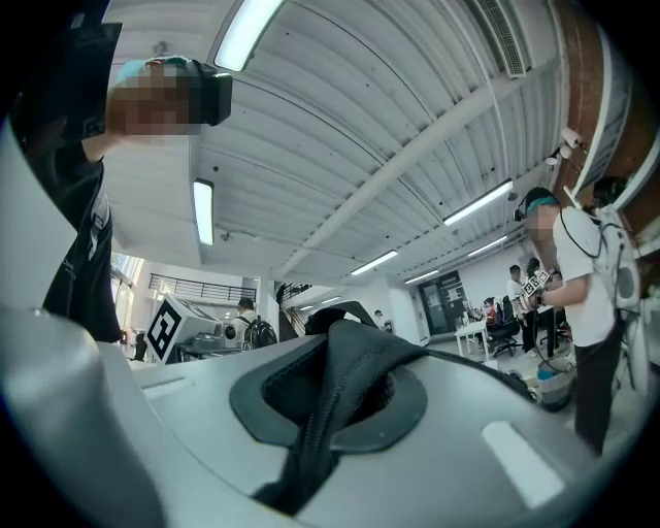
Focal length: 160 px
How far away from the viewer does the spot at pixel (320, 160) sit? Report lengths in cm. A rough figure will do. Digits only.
155
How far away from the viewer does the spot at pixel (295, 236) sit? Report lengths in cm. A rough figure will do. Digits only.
284
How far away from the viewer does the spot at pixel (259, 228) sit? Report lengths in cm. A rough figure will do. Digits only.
248
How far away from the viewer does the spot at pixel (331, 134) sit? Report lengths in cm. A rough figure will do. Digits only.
129
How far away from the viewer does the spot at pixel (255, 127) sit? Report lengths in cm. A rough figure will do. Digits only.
110
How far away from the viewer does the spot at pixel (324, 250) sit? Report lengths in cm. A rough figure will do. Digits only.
336
